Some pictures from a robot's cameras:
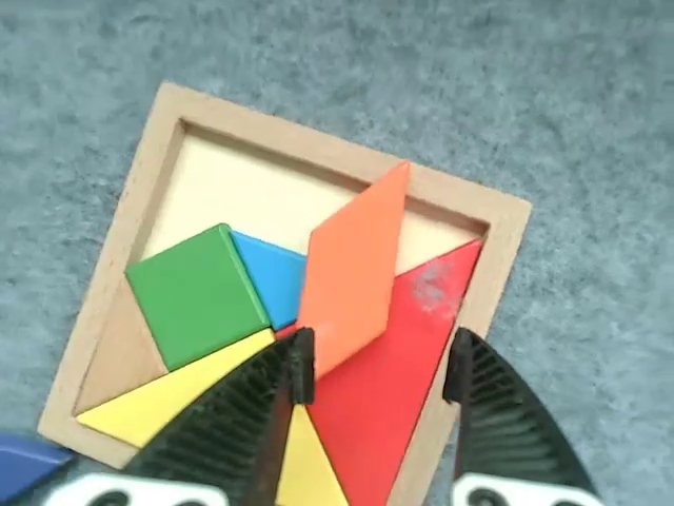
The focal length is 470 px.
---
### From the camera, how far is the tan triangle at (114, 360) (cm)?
14.8

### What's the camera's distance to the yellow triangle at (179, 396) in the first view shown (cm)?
14.6

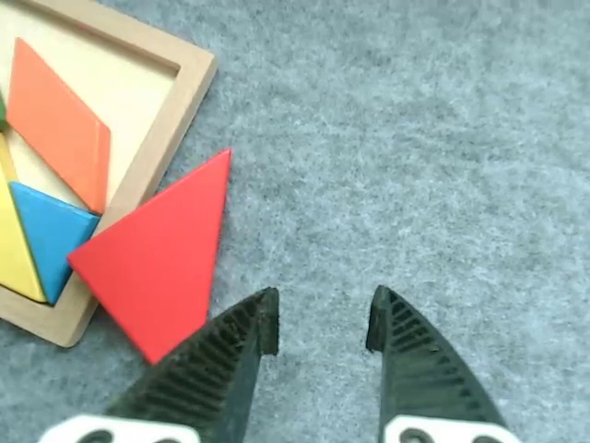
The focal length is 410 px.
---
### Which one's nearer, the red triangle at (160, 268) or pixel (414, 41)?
red triangle at (160, 268)

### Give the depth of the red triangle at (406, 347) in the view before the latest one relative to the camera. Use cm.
14.1

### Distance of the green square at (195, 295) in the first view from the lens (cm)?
14.6

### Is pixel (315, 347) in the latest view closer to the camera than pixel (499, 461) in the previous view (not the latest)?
no

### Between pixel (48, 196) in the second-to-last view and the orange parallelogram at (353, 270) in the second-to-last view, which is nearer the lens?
orange parallelogram at (353, 270) in the second-to-last view

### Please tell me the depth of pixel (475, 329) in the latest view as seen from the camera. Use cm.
15.5

